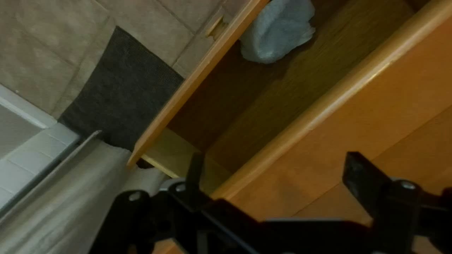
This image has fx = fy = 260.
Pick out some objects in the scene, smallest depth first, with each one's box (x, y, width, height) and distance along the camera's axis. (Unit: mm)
wooden drawer: [129, 0, 323, 219]; 325 mm
white plastic bag: [240, 0, 75, 64]; 422 mm
white shower curtain: [0, 138, 166, 116]; 904 mm
dark gray bath mat: [59, 26, 124, 125]; 1187 mm

